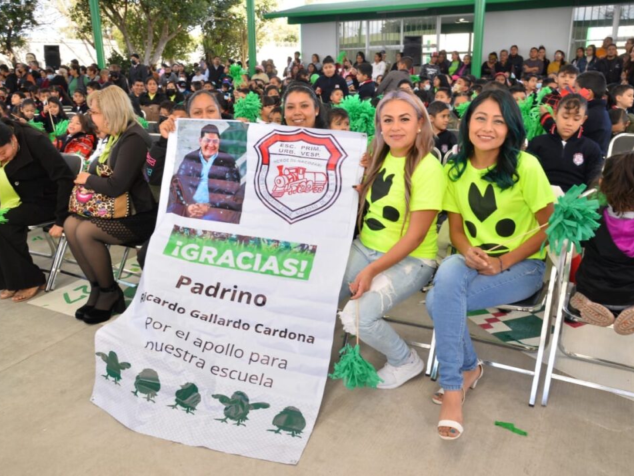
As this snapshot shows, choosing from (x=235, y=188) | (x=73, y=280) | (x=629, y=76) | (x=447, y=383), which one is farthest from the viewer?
(x=629, y=76)

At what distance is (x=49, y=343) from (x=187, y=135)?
1.53 meters

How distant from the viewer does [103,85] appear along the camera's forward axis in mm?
12594

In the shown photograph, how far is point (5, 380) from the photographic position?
280 cm

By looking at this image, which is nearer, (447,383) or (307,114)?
(447,383)

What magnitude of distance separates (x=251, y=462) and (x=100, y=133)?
9.11 feet

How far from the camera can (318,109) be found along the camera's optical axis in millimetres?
3652

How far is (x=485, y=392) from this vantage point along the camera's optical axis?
8.59 feet

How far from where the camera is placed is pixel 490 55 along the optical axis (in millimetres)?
14008

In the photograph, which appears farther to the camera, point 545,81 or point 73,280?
point 545,81

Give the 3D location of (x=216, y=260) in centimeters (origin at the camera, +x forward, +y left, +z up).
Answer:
(271, 52, -11)

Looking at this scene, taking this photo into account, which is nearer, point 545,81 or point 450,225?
point 450,225

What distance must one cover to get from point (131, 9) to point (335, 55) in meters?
13.3

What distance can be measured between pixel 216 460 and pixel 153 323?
2.68 ft

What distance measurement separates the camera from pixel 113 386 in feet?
8.42

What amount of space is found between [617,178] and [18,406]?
9.84ft

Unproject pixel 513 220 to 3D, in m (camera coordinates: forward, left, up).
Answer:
(2.48, -0.91, 0.08)

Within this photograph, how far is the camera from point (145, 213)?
3.59 metres

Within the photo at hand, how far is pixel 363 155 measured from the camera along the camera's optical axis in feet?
8.76

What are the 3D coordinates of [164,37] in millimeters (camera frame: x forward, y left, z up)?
(27511, 8030, 10554)

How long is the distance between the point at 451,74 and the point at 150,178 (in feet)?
38.3

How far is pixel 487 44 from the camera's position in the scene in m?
16.7

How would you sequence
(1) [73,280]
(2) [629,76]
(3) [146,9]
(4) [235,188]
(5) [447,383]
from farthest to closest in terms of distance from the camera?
(3) [146,9], (2) [629,76], (1) [73,280], (4) [235,188], (5) [447,383]
